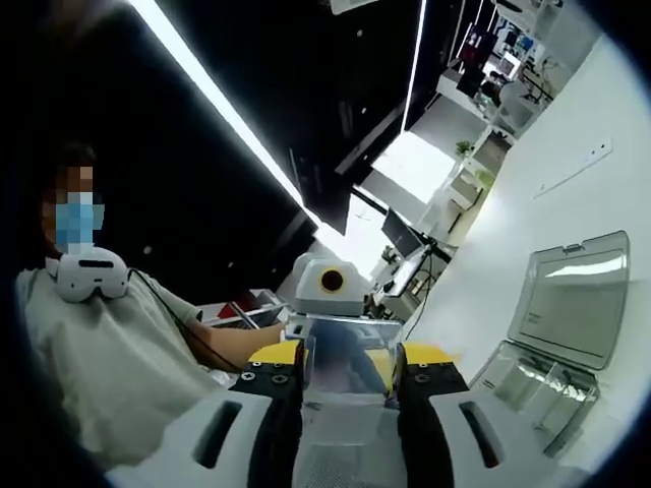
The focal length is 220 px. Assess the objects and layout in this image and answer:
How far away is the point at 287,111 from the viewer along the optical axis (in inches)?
80.19

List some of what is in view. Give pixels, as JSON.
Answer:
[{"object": "divider", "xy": [346, 352]}]

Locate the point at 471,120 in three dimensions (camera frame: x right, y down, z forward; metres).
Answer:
(3.281, -3.222, 4.032)

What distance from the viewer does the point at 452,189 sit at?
12.862 feet

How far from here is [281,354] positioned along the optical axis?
0.259 ft

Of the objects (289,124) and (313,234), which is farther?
(313,234)

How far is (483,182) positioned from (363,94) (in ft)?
8.275

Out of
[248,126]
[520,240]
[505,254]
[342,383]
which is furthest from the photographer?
[248,126]

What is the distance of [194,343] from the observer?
0.954 ft

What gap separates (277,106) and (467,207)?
13.015ft

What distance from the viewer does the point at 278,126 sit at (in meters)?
2.096

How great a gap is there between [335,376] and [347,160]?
12.993ft

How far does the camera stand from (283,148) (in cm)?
241.5

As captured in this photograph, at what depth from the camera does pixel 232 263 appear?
3014 mm

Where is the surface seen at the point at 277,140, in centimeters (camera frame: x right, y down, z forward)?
(-77.3, -125.9, 224.1)

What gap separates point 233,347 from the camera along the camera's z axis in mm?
308

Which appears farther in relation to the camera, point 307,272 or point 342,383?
point 307,272

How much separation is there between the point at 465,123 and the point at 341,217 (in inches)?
205.31
